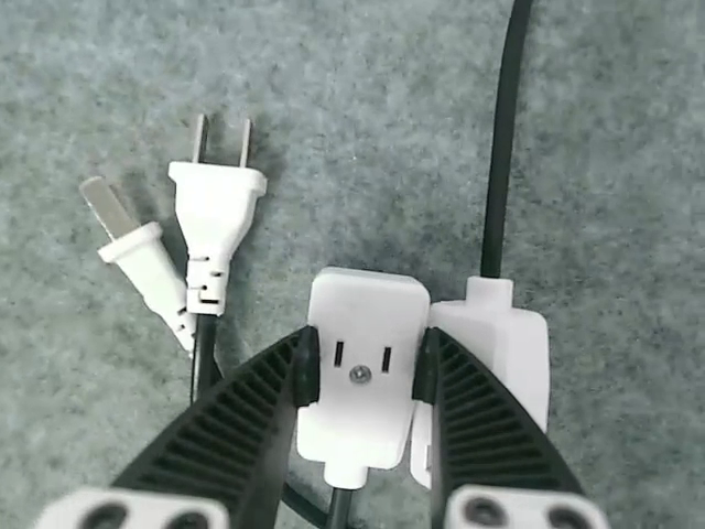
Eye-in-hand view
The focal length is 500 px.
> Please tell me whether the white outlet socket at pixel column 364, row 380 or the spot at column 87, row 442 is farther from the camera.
the spot at column 87, row 442
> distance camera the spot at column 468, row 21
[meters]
about 0.145 meters
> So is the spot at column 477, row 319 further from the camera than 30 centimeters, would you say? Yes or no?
no
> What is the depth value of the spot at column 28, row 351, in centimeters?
about 15.2 centimeters
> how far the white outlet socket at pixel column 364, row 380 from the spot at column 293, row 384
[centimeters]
about 2.0 centimeters
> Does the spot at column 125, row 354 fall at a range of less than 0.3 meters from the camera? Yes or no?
yes
